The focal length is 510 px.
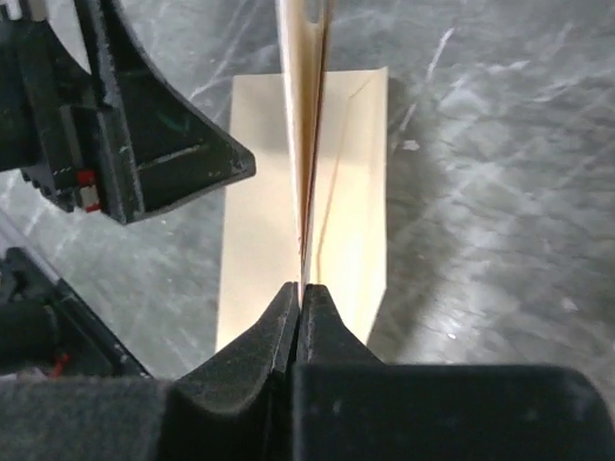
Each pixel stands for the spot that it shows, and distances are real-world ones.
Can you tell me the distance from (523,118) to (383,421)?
0.24 meters

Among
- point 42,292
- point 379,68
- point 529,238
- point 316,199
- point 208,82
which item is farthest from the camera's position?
point 42,292

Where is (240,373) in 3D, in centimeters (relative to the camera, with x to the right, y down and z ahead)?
(-1.1, 2.3, 8.1)

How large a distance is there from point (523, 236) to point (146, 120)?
0.19m

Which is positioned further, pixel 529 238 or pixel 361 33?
pixel 361 33

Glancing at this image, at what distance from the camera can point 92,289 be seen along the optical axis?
1.503 ft

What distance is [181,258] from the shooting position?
388mm

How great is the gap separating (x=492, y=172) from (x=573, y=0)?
8.5 centimetres

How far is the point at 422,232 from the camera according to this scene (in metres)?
0.27

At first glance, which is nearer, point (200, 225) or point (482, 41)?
point (482, 41)

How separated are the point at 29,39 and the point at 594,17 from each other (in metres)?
0.24

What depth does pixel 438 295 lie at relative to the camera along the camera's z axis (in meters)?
0.27

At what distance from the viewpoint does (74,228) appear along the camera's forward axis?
47.0cm

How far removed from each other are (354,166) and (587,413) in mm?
268

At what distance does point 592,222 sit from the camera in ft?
0.74

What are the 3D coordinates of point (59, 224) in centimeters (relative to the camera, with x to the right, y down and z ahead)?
(-23.2, -0.6, 48.4)

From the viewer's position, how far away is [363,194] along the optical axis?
0.29 meters

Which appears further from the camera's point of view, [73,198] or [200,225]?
[200,225]

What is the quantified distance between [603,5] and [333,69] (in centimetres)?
14.2

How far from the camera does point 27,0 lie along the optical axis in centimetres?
20.5

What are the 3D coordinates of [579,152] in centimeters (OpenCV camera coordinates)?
(12.4, -3.6, 22.7)

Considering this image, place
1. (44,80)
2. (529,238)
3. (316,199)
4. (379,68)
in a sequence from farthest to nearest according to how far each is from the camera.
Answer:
(316,199), (379,68), (529,238), (44,80)

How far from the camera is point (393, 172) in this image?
28.2cm
